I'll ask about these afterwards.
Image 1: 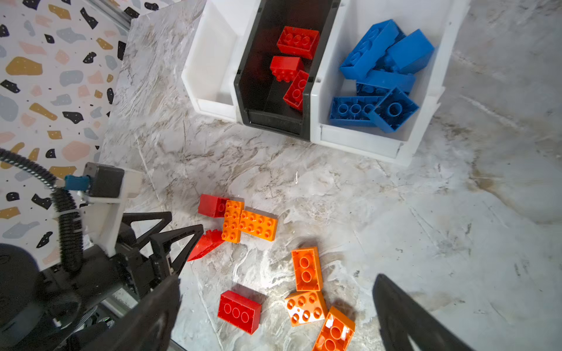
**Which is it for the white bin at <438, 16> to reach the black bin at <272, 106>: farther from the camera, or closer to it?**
farther

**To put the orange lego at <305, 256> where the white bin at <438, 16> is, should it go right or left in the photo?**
right

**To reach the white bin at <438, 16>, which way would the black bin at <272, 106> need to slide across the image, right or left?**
right

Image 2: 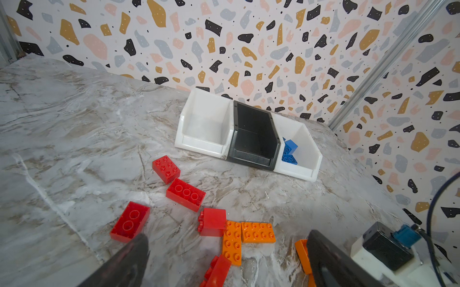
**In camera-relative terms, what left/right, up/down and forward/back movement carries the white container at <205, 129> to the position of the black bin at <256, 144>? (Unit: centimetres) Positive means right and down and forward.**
+15.3, +4.0, +2.6

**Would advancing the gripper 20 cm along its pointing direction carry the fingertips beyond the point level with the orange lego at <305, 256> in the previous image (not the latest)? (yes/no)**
yes

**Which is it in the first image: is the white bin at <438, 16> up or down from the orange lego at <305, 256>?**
up

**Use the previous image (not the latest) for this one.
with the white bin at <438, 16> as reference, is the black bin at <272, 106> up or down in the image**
down

